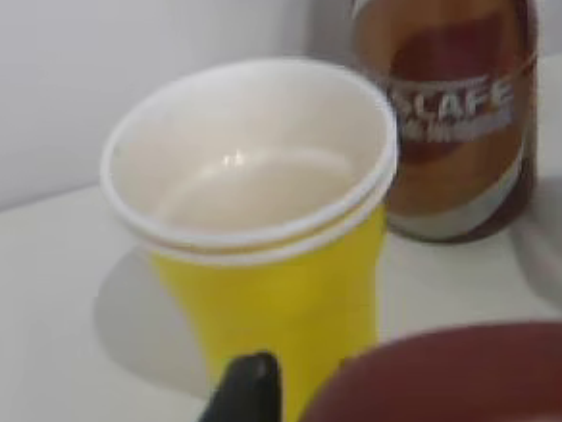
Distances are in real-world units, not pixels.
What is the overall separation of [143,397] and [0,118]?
0.396 feet

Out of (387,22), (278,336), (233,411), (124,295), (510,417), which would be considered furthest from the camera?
(124,295)

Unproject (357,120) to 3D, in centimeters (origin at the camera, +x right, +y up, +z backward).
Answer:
(2.0, 2.3, -24.3)

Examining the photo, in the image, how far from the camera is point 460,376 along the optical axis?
78 millimetres

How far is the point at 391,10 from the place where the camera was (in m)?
0.267

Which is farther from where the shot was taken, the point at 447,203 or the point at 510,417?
the point at 447,203

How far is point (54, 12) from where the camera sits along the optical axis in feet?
1.050

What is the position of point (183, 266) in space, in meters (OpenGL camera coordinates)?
(-0.022, -0.012, -0.213)

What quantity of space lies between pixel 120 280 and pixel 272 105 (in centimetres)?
9.7

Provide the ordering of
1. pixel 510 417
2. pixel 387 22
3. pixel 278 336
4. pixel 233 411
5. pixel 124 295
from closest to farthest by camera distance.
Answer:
pixel 510 417 → pixel 233 411 → pixel 278 336 → pixel 387 22 → pixel 124 295

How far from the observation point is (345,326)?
0.241 m

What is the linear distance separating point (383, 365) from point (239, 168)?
18.4cm

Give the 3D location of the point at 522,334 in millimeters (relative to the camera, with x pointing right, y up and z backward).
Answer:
(21, -11, -82)

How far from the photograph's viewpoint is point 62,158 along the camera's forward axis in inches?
13.98

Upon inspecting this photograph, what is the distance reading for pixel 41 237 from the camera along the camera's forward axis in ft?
1.133

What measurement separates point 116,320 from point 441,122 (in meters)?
0.121

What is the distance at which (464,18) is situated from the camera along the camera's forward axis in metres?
0.261

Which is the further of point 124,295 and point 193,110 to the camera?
point 124,295

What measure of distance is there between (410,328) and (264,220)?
63mm

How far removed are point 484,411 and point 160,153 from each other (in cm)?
18.4

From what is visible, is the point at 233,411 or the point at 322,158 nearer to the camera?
the point at 233,411

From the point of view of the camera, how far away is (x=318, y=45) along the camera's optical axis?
0.358 meters

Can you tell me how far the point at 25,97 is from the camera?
33.6 centimetres
